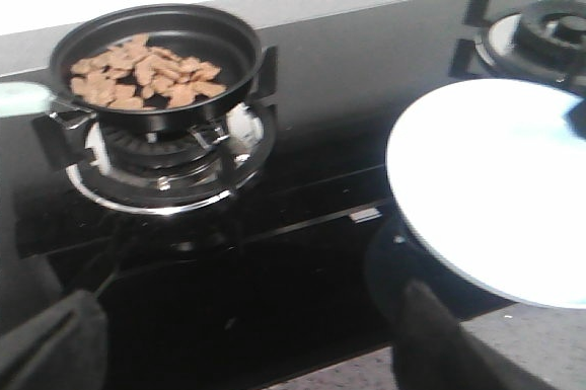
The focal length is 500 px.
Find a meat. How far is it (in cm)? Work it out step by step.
Position in the image: (134, 73)
Opposite edges: (71, 71), (220, 71)
Apparent span = 220 − 71 = 149 px
Actual span ≈ 12.0 cm
Depth = focal length × actual span / apparent span = 500 × 12.0 / 149 = 40.3 cm
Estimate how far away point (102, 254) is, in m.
0.367
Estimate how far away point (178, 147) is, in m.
0.393
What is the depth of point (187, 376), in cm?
30.4
